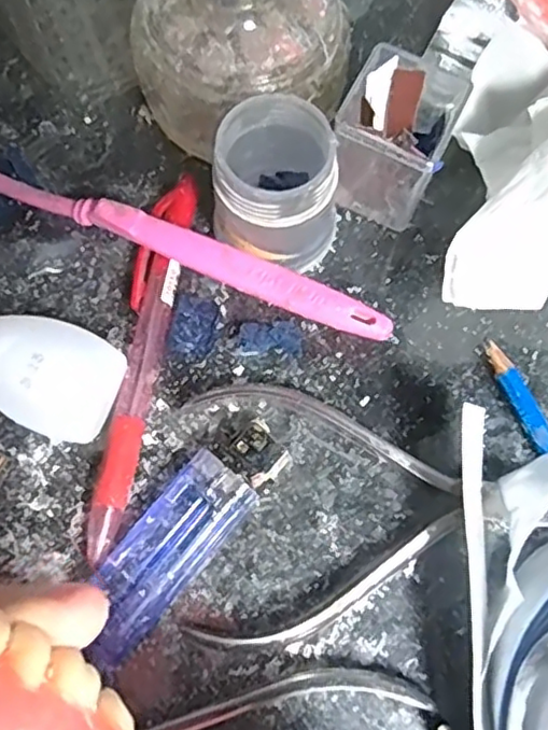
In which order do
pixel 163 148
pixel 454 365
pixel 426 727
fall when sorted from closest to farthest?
pixel 426 727 → pixel 454 365 → pixel 163 148

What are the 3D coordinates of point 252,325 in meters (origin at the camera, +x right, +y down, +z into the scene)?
(-0.008, -0.014, 0.232)

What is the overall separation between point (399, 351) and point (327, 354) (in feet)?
0.084

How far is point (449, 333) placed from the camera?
23.5 cm

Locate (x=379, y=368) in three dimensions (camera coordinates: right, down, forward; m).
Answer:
(0.037, 0.001, 0.231)

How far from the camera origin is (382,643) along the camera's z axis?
207 mm

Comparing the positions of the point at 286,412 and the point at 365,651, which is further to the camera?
the point at 286,412

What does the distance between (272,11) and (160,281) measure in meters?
0.096

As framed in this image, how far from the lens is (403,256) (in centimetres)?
24.3

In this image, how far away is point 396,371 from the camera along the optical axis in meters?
0.231

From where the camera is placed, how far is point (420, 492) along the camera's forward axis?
0.219 metres

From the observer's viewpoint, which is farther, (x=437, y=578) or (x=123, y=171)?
(x=123, y=171)

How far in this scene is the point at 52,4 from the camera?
32.8 cm

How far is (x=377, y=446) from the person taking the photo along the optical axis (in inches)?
8.43

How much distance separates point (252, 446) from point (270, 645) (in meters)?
0.059

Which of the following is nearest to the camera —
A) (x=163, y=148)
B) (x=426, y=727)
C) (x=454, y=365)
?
(x=426, y=727)

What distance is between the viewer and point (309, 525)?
0.217 m

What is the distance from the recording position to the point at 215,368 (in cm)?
23.1

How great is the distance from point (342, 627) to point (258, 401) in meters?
0.077

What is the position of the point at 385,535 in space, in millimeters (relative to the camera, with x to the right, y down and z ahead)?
(36, 55, 216)

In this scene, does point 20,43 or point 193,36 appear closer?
point 193,36

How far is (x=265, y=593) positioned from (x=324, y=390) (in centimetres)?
6.9
